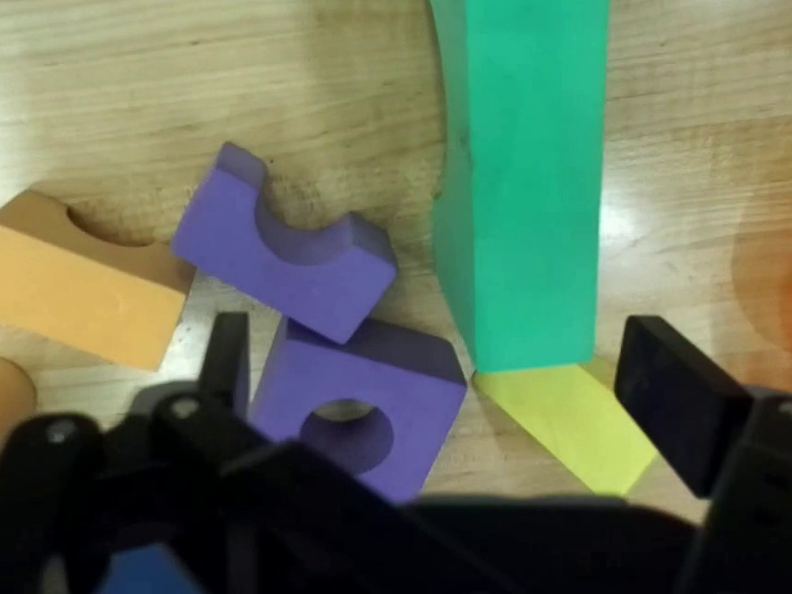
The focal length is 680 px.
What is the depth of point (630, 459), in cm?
26.2
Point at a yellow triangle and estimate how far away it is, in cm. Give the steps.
Location: (575, 430)
Edge pixels: (541, 445), (598, 379)
Apparent span = √((598 − 541)² + (445 − 379)²) = 87 px
Physical span ≈ 3.7 cm
Distance from the camera = focal length × physical span / apparent span = 680 × 3.7 / 87 = 28.9 cm
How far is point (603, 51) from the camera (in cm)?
17.5
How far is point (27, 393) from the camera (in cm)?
30.4
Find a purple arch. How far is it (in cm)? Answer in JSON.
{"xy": [291, 254], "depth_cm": 25.2}
